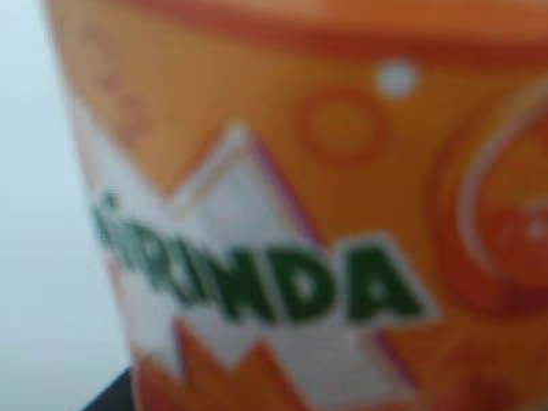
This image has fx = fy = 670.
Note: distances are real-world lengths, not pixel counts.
Please estimate how far the spot at 44,208 lies from the spot at 78,288. Answer in a sentence.
The straight-line distance between the spot at 44,208 and the spot at 78,288 is 0.044 metres.

What's the camera's distance to the spot at 32,102? Answer in a sentence.
The spot at 32,102 is at a depth of 0.310 metres.

Estimate depth: the spot at 40,133. Answer in a sentence.
The depth of the spot at 40,133 is 0.293 metres.

What's the straight distance from the spot at 17,367 over to the spot at 40,133? Answer in a sentence.
The actual distance between the spot at 17,367 and the spot at 40,133 is close to 0.119 metres.

What's the distance to the spot at 6,150 from the camera position? Answer in a sentence.
The scene depth at the spot at 6,150 is 0.285 metres.

